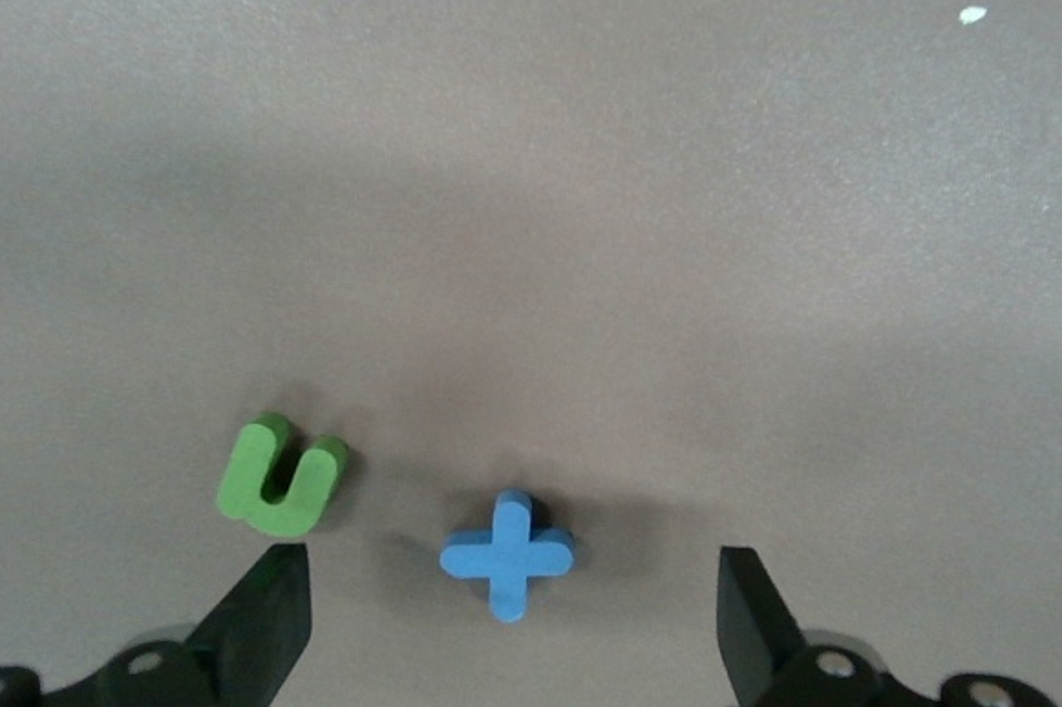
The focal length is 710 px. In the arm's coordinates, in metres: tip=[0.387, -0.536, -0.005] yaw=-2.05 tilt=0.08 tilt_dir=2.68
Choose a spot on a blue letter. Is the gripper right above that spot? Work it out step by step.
Blue letter: at (507, 554)
Spot straight below the gripper: (513, 587)
Error right in the image ≈ -0.001 m
Error up in the image ≈ 0.010 m
Image right, in the arm's axes = (cos(yaw), sin(yaw)) = (cos(-2.05), sin(-2.05)) = (-0.461, -0.887)
Image up, in the arm's axes = (-sin(yaw), cos(yaw)) = (0.887, -0.461)
Move = error right · image right + error up · image up = -0.001 · (-0.461, -0.887) + 0.010 · (0.887, -0.461) = (0.009, -0.004) m
Target = tip + move = (0.387, -0.536) + (0.009, -0.004) = (0.396, -0.540) m
Distance to move = √(0.009² + (-0.004)²) = 0.010 m
Lined up (within 0.02 m)? 0.010 < 0.02, so yes
